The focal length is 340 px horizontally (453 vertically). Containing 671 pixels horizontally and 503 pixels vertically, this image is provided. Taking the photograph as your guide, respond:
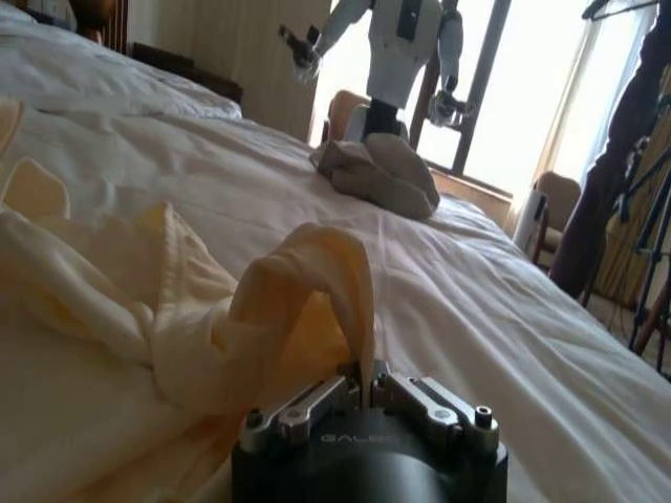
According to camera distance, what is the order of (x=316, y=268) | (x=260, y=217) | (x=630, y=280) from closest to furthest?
(x=316, y=268)
(x=260, y=217)
(x=630, y=280)

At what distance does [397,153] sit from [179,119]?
606 millimetres

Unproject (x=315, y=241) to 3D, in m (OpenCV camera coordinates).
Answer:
(-0.014, -0.007, 0.194)

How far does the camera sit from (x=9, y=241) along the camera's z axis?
0.212 meters

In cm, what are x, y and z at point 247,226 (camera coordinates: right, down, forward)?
(-12.0, -3.1, 44.7)

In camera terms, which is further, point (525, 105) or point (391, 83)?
point (525, 105)

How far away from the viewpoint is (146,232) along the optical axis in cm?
29.7

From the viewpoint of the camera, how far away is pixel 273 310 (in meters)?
0.196

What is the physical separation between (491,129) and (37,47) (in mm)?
4302

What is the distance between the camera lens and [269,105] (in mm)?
3076

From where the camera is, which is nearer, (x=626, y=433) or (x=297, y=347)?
(x=297, y=347)

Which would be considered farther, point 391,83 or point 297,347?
point 391,83

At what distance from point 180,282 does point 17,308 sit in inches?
3.69

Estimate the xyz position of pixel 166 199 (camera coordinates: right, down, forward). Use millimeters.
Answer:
(-229, -58, 448)

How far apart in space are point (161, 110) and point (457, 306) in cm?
83.6

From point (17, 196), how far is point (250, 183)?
0.343 m

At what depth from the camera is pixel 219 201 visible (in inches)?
19.61

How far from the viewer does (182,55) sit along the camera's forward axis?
2901 mm

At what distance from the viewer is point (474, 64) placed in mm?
3997

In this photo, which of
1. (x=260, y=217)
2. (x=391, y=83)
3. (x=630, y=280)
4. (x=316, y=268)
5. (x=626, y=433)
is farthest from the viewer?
(x=630, y=280)

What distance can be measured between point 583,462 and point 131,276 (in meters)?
0.358

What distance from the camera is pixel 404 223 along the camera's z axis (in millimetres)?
679

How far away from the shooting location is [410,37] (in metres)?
1.403
